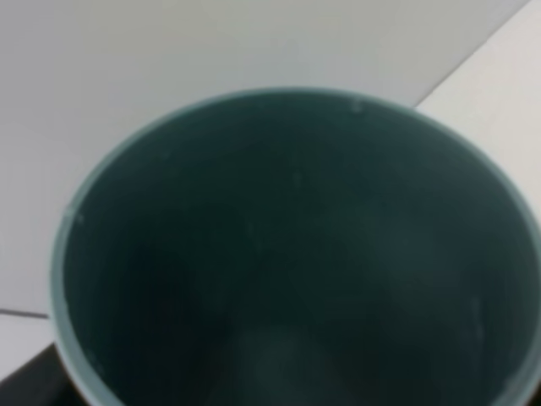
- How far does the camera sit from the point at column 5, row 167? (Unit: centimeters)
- 26.9 centimeters
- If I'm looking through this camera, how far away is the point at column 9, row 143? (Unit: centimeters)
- 26.2 centimeters
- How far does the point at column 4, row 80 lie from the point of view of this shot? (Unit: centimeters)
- 24.5 centimeters
